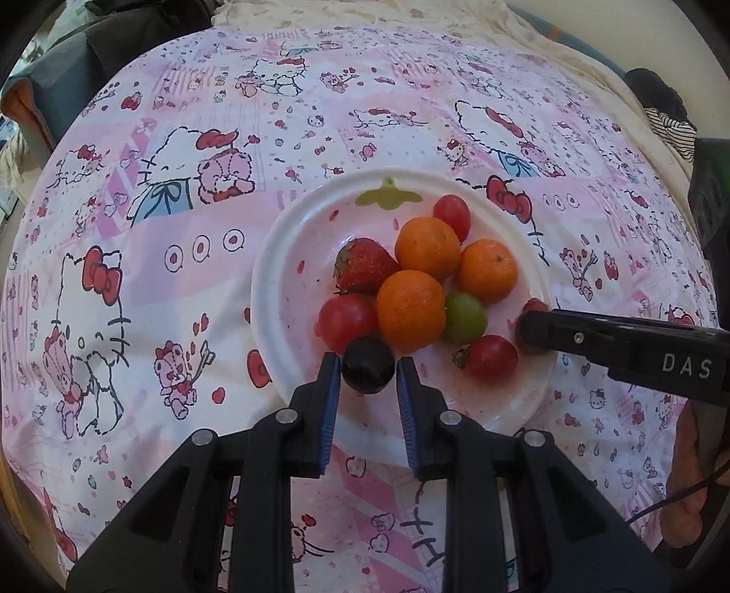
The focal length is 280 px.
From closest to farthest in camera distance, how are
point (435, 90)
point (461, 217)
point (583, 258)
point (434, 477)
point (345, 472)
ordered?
point (434, 477) → point (345, 472) → point (461, 217) → point (583, 258) → point (435, 90)

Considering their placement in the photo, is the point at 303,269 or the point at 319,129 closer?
the point at 303,269

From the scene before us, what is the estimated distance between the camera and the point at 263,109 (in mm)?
228

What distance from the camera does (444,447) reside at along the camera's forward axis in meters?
0.070

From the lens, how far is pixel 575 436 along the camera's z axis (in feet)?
0.464

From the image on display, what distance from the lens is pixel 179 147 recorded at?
0.627 ft

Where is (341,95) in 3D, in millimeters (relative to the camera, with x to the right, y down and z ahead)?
(-29, -225, 264)

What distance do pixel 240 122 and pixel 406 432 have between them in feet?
0.918

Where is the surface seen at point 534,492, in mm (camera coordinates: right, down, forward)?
(40, 48, 46)

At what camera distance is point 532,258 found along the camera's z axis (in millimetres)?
185

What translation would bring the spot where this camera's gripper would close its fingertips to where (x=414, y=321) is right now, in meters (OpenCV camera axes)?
(0.024, -0.020, 0.011)

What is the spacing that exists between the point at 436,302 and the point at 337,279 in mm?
58

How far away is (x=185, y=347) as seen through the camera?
0.466 ft

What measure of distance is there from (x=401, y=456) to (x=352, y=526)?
5.3 centimetres

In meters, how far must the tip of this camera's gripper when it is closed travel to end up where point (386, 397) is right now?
0.033

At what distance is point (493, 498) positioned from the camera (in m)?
0.046

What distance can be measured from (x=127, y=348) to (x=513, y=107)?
510 mm

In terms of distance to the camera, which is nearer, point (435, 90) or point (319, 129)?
point (319, 129)

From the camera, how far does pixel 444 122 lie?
0.819ft

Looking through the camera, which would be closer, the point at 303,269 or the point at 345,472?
the point at 345,472

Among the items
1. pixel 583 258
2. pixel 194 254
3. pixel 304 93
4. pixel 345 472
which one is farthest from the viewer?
pixel 304 93

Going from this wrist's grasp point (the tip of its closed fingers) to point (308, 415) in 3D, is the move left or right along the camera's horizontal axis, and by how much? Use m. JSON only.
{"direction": "left", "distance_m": 0.018}

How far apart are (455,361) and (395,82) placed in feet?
1.115

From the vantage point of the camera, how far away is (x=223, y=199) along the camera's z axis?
0.166 meters

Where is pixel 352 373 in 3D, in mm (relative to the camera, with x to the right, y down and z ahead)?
(-6, 34, 117)

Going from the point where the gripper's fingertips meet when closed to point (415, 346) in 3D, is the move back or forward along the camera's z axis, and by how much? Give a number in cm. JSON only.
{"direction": "forward", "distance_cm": 1.9}

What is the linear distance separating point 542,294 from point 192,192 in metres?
0.260
